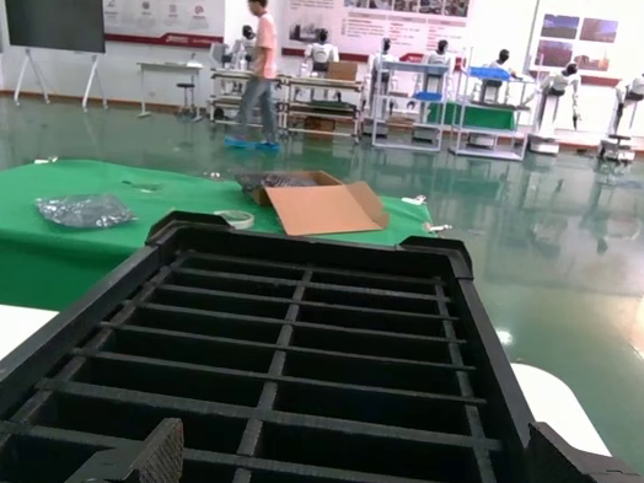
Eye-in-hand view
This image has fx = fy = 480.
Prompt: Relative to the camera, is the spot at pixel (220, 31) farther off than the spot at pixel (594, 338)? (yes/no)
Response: Yes.

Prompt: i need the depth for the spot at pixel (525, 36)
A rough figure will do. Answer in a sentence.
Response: The spot at pixel (525, 36) sits about 6.3m away.

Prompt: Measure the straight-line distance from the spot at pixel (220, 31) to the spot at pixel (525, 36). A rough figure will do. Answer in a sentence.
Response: I'd say 4.2m.

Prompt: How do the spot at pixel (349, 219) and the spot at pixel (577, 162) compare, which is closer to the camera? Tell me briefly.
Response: The spot at pixel (349, 219), by the look of it.

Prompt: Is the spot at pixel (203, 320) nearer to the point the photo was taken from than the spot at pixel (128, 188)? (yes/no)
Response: Yes.

